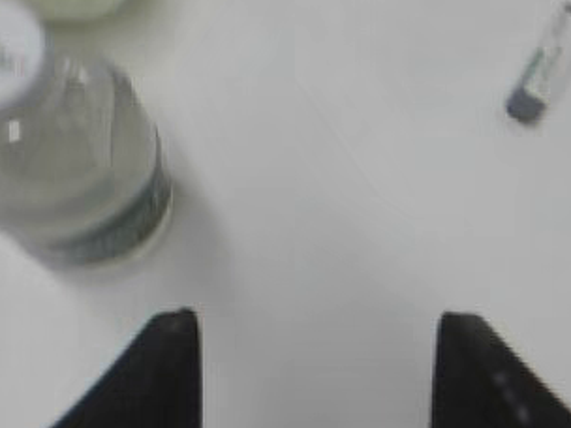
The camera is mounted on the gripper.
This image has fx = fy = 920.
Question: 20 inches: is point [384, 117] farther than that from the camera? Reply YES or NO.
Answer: NO

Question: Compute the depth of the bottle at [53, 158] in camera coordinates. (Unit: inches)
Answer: about 9.7 inches

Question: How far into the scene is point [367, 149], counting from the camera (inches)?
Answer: about 15.2 inches

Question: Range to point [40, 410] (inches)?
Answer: about 14.0 inches

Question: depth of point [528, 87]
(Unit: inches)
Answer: about 15.2 inches

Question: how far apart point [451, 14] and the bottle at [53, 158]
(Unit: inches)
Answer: about 8.6 inches

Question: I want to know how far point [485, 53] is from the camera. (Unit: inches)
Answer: about 15.7 inches

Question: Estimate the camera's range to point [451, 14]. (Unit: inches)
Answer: about 15.8 inches

